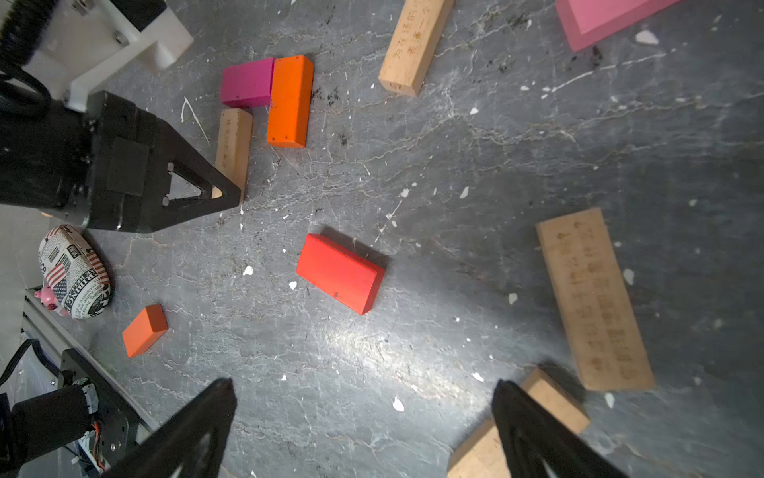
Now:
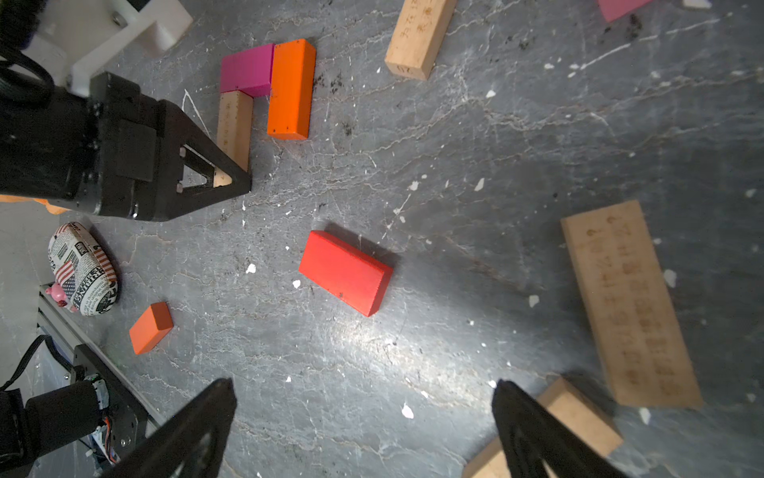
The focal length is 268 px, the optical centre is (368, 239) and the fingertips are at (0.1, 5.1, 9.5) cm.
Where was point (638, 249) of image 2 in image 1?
[601, 251]
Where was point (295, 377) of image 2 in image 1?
[290, 376]
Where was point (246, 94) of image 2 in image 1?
[245, 107]
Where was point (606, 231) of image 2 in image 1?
[573, 235]
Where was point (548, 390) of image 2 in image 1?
[526, 379]
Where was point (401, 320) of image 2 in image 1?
[392, 318]
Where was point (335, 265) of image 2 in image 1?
[330, 266]
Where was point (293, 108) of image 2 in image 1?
[292, 119]
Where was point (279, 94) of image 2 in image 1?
[278, 105]
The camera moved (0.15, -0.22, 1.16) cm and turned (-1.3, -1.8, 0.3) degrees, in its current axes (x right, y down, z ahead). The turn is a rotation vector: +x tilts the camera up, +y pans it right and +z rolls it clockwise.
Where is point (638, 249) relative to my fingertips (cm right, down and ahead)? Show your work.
In image 1: (601, 251)
Lens distortion: small
With the camera's turn undone = (601, 251) rotated by (1.3, 1.8, -0.3) degrees = (616, 244)
Disparity in x = 616 - 638 = -22 px
Pixels from centre = 616 - 368 = 248 px
Depth = (focal length * move right - pixels from centre * move ahead) / disparity = (268 * 0.15 - 248 * 1.16) / (-22) = (40.2 - 287.68) / (-22) = -247.48 / (-22) = 11.2 cm
Right of the camera = (x - centre x) * depth / focal length = (638 - 368) * 11.2 / 268 = 11.3 cm
Down from the camera = (y - centre y) * depth / focal length = (249 - 239) * 11.2 / 268 = 0.4 cm
From the fingertips = (right, down, depth) - fingertips = (11.3, 0.4, 11.2) - (0.1, 5.1, 9.5) = (11.2, -4.7, 1.7) cm
Would the fingertips close on that exact spot? no
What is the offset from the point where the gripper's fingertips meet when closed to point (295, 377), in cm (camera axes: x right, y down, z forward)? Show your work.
In image 1: (290, 376)
Lens distortion: small
With the camera's turn undone = (290, 376) rotated by (1.3, 1.8, -0.3) degrees = (301, 368)
Disparity in y = 368 - 377 = -9 px, too small to triangulate
Estimated depth ≈ 21.1 cm
Right of the camera ≈ -5.7 cm
Down from the camera ≈ 10.2 cm
From the fingertips = (right, down, depth) - fingertips = (-5.7, 10.2, 21.1) - (0.1, 5.1, 9.5) = (-5.8, 5.1, 11.6) cm
Would the fingertips close on that exact spot? no
